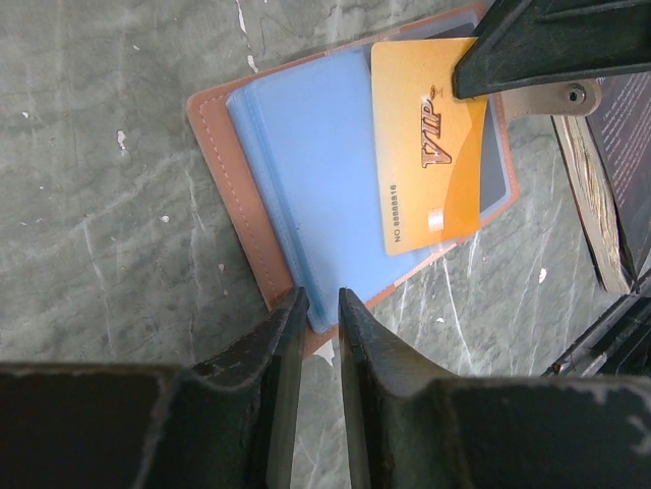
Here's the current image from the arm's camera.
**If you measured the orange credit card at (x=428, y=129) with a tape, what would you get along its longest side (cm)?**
A ruler laid along the orange credit card at (x=428, y=129) would read about 8.4 cm.

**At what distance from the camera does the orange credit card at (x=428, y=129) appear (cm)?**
From where the picture was taken, the orange credit card at (x=428, y=129) is about 16.6 cm away.

